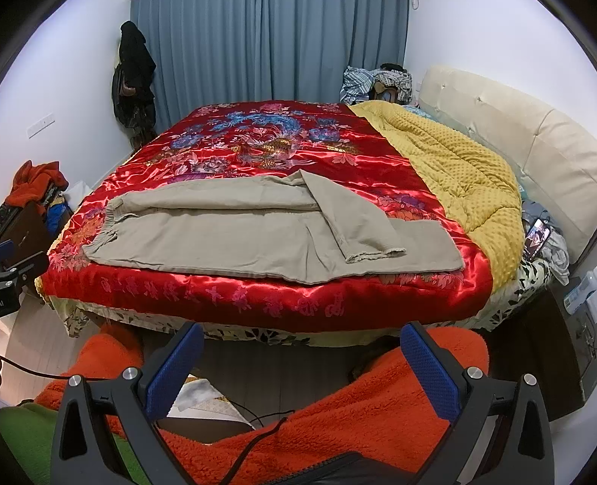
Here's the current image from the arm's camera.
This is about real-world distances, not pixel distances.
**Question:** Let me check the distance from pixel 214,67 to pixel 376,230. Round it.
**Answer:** 273 centimetres

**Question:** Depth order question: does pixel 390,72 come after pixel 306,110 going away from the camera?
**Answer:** Yes

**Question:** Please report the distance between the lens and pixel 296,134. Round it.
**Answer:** 105 centimetres

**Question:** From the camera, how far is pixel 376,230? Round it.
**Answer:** 51 centimetres

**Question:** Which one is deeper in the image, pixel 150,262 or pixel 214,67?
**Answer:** Pixel 214,67

